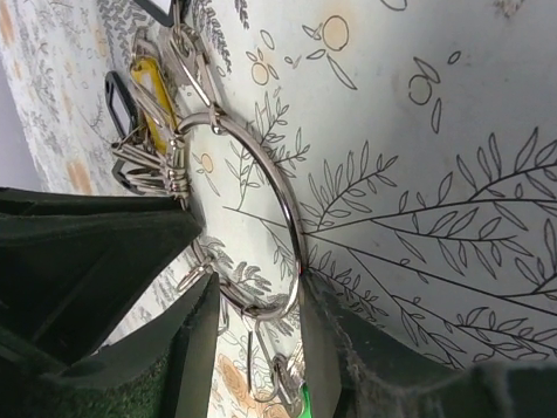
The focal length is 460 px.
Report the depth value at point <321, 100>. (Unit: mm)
Roughly 120 mm
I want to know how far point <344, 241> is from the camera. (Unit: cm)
Roughly 13.0 cm
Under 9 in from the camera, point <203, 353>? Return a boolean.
True
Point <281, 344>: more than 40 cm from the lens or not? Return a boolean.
False
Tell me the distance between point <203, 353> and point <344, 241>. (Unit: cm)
Roughly 5.0 cm
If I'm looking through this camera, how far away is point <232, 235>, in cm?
Roughly 18.6 cm
